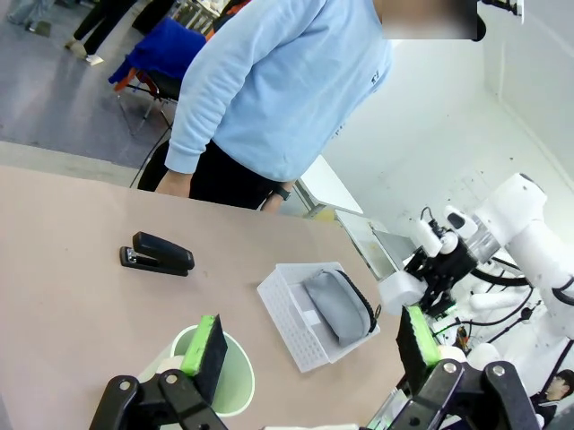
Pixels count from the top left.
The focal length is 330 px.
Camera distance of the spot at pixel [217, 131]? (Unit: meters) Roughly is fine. Approximately 0.72m.
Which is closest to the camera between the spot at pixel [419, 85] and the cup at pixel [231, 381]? Closer: the cup at pixel [231, 381]
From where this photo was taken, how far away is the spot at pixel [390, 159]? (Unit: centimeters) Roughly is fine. 336cm.
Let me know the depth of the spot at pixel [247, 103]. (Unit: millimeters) Roughly 673mm from the viewpoint.
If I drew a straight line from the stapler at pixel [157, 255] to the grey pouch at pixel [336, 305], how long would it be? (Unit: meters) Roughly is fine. Around 0.44m.
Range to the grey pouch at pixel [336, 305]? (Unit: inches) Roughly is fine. About 29in.
